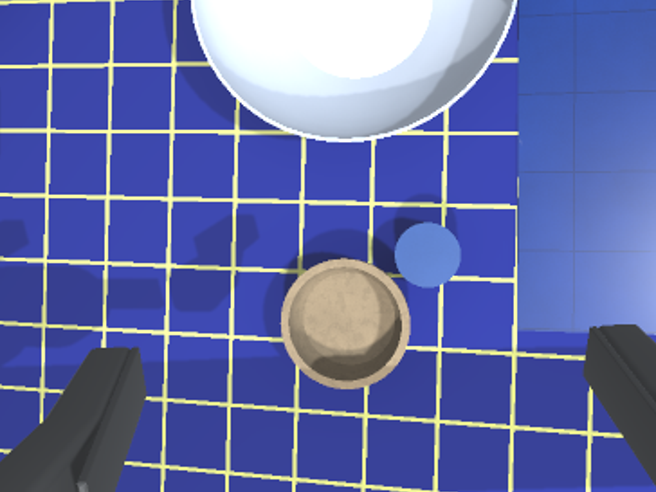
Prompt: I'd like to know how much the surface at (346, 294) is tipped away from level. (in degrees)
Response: ~0°

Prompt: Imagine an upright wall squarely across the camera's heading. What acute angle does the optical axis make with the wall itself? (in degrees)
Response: ~9°

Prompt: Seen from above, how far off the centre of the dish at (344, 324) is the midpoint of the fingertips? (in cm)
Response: ~3.3 cm

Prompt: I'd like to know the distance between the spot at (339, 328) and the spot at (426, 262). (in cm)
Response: ~5.9 cm

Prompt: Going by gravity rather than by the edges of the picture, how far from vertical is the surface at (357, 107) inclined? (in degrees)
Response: ~49°

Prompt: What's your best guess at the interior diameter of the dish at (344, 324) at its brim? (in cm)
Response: ~5.5 cm

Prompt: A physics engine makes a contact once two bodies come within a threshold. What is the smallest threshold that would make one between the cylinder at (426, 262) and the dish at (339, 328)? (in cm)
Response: ~0.5 cm

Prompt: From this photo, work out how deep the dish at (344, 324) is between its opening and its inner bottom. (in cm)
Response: ~1.8 cm

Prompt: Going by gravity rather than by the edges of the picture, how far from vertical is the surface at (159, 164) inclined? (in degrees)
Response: ~90°

